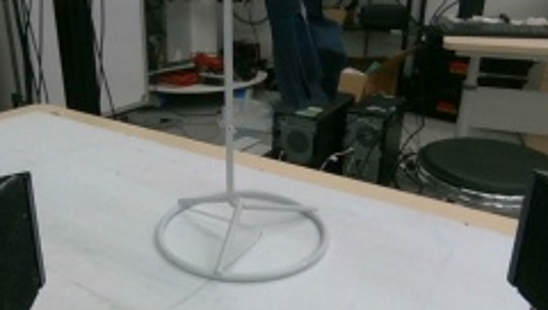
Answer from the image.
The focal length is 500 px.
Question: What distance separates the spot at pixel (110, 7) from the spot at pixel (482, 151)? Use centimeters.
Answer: 189.1

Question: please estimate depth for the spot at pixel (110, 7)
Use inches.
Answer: 94.7

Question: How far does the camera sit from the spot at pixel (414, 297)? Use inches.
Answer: 13.1

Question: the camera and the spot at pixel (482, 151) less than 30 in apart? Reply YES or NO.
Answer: NO

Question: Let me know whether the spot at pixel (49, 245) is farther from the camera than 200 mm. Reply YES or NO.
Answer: YES

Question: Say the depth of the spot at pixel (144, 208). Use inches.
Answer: 17.0

